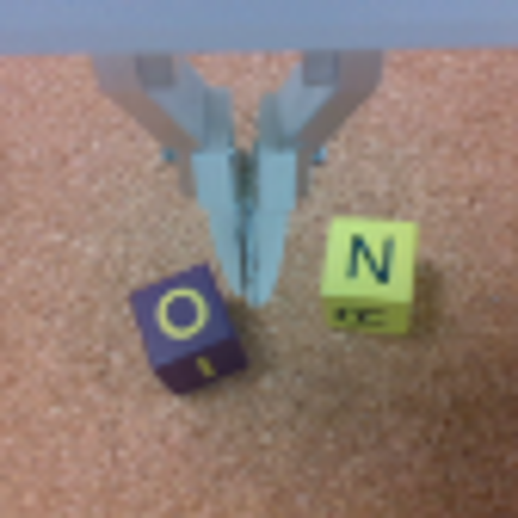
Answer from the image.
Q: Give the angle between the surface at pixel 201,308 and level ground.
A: 0°
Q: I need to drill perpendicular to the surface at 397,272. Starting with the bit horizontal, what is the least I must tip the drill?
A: 88°
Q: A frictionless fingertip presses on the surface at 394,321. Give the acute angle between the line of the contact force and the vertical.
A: 88°
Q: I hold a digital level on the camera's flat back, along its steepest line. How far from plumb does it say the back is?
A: 60°
